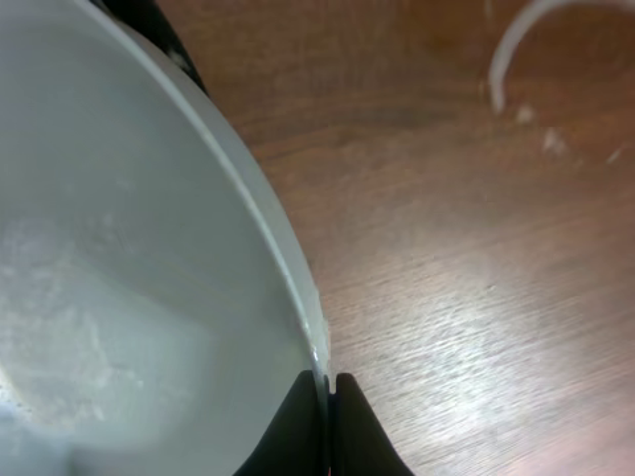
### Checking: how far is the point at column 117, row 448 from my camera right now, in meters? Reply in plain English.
From the viewpoint of this photo, the point at column 117, row 448 is 0.145 m away.

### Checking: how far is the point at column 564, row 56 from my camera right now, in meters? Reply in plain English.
From the viewpoint of this photo, the point at column 564, row 56 is 0.241 m away.

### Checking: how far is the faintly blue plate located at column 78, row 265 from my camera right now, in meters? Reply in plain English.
From the viewpoint of this photo, the faintly blue plate located at column 78, row 265 is 0.134 m away.

